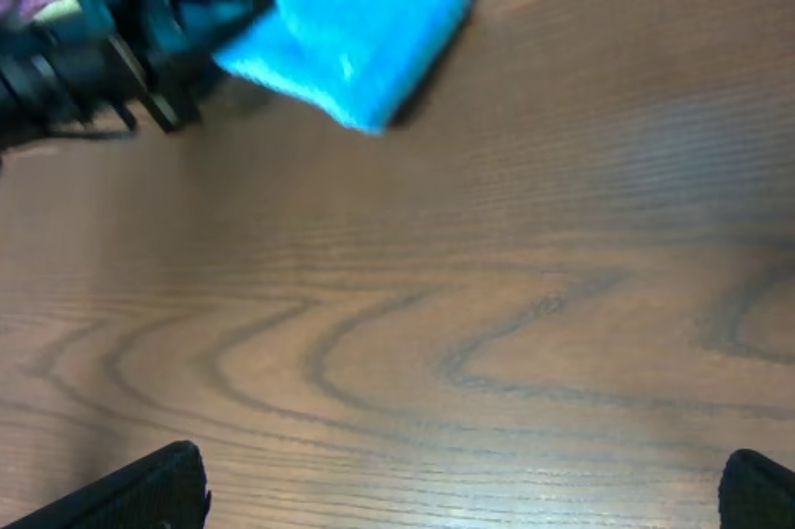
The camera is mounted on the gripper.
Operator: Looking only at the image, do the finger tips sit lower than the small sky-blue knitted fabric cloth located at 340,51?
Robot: yes
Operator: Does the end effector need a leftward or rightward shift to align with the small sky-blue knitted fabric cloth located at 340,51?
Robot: left
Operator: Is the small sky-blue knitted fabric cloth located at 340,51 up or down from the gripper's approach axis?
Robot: up
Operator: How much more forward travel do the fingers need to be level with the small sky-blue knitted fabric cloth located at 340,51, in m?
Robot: 0.284
